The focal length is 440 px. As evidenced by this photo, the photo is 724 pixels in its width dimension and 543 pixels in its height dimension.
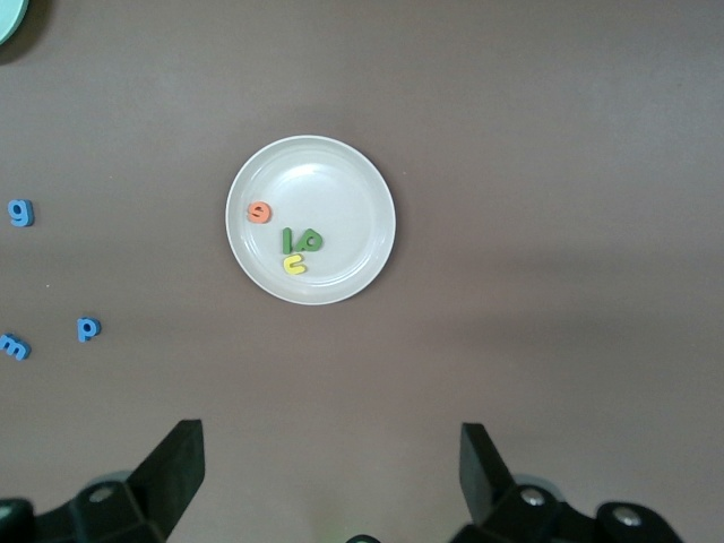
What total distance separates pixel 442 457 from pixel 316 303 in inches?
11.18

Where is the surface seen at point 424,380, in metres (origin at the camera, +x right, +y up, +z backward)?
(0.079, -0.142, -0.578)

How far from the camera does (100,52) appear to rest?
0.498 meters

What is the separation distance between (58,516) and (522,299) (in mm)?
516

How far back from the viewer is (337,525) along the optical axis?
2.110 feet

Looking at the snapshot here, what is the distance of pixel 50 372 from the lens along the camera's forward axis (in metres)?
0.604

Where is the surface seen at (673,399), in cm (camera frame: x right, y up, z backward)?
(40.4, -16.6, -56.6)

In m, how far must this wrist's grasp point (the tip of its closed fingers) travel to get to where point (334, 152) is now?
0.387

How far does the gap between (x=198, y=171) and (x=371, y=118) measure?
21.7 cm

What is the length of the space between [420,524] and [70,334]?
0.559 m

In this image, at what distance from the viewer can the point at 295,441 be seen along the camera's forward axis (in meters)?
0.611

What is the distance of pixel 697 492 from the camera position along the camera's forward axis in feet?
1.957

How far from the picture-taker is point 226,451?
622 mm

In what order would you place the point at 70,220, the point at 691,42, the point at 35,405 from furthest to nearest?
the point at 35,405 > the point at 70,220 > the point at 691,42

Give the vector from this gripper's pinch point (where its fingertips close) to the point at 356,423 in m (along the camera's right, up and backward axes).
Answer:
(0.000, -0.146, -0.435)

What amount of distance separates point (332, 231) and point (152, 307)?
0.261 m

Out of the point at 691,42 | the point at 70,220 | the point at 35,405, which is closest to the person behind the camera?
the point at 691,42

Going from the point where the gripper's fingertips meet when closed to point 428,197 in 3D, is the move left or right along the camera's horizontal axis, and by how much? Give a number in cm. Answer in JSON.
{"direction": "right", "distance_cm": 8.6}

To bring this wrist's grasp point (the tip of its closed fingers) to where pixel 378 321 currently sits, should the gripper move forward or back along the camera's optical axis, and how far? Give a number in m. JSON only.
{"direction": "forward", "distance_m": 0.398}

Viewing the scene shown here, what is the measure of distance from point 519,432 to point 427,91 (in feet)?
1.491

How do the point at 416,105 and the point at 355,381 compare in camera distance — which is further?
the point at 355,381

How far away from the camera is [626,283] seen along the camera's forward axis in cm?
53.3

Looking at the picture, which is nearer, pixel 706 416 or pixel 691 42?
pixel 691 42

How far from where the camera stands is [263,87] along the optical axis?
0.498 metres

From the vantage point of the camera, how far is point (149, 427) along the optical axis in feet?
2.029

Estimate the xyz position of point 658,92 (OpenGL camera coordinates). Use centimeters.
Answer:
(32.6, 20.1, -48.0)

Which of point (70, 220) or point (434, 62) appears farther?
point (70, 220)
